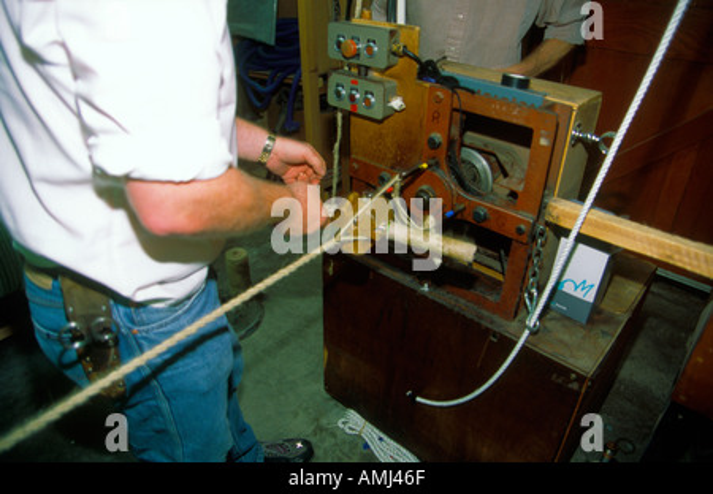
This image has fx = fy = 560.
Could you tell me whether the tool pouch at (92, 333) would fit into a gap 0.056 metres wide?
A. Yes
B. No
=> B
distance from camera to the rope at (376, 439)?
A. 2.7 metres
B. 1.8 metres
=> B
